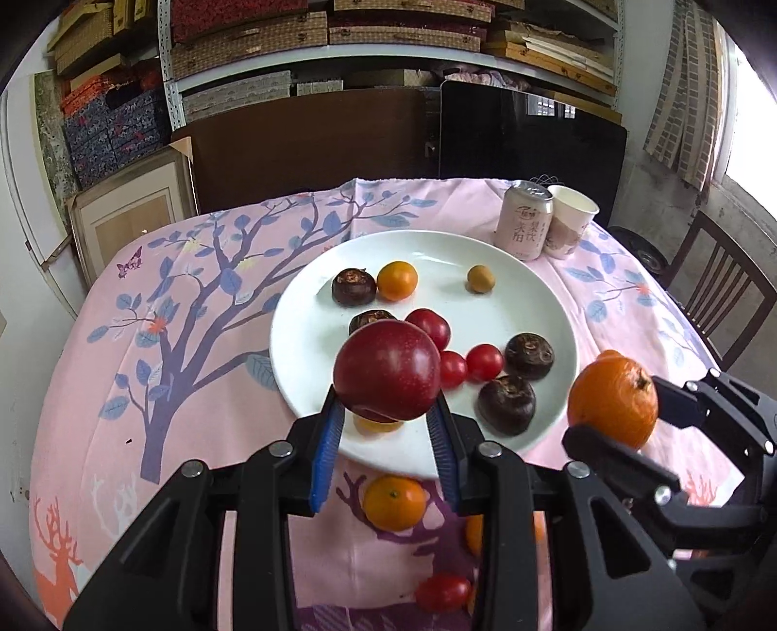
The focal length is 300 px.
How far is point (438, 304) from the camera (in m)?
0.287
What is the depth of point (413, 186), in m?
0.477
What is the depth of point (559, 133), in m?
0.845
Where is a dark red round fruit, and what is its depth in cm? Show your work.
Location: (427, 321)
Endpoints: (414, 310), (449, 341)
Apparent size = sqrt((449 - 414)^2 + (341 - 310)^2) = 47 px
Actual size: about 3.5 cm
Distance from the camera = focal length * actual size / apparent size = 300 * 3.5 / 47 = 22.3 cm
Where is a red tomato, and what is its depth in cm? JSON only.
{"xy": [484, 360], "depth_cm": 21.2}
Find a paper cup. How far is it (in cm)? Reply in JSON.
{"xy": [576, 211], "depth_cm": 28.8}
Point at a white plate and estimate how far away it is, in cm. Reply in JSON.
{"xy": [309, 331], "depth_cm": 25.3}
